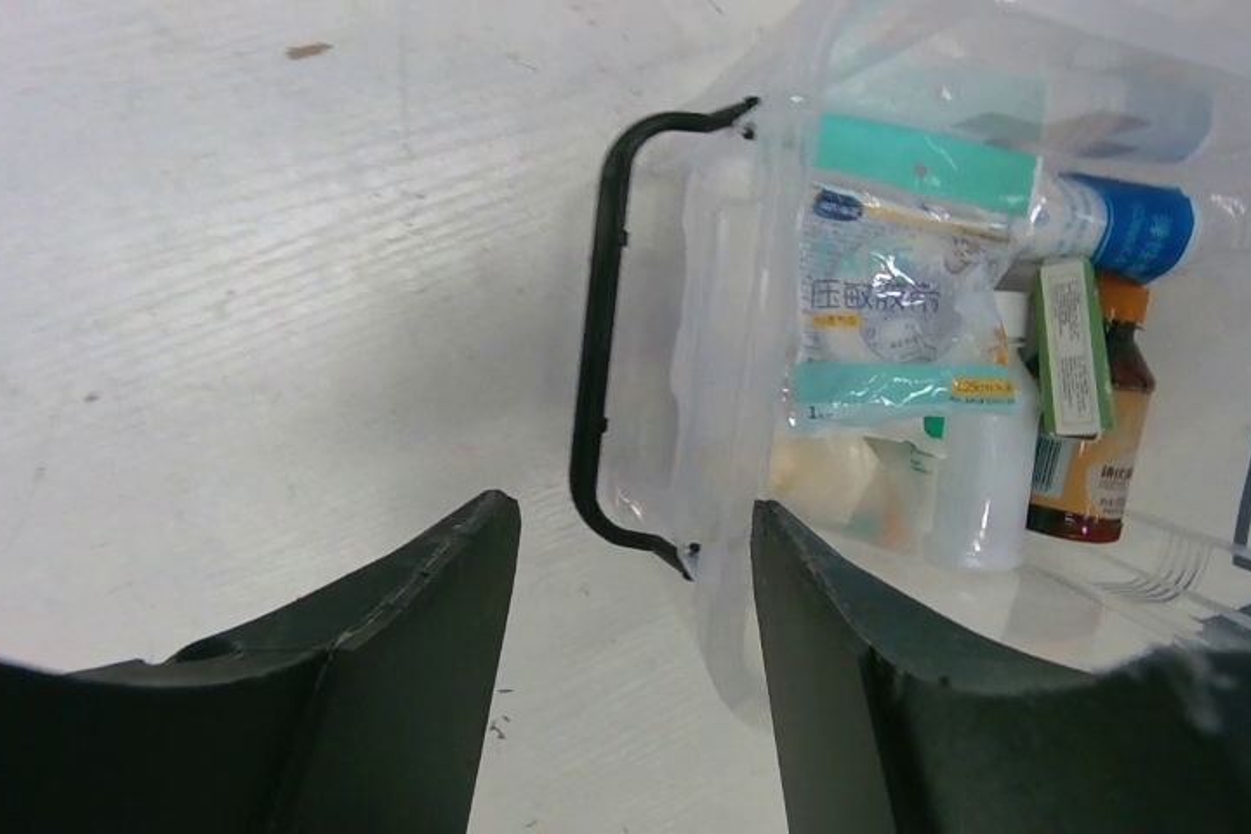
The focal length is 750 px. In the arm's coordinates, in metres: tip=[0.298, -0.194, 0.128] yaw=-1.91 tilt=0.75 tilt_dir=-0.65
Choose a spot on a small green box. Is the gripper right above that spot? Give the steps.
Small green box: pixel (1067, 299)
Where the gripper would land: (551, 417)
Error right in the image ~ 0.165 m
Error up in the image ~ 0.041 m
Image right, in the arm's axes = (cos(yaw), sin(yaw)) = (cos(-1.91), sin(-1.91)) = (-0.333, -0.943)
Image up, in the arm's axes = (-sin(yaw), cos(yaw)) = (0.943, -0.333)
Move = error right * image right + error up * image up = 0.165 * (-0.333, -0.943) + 0.041 * (0.943, -0.333) = (-0.016, -0.169) m
New position = tip + move = (0.298, -0.194) + (-0.016, -0.169) = (0.282, -0.363) m
Distance to move = sqrt((-0.016)**2 + (-0.169)**2) = 0.170 m
Lined up (within 0.02 m)? 0.170 >= 0.02, so no
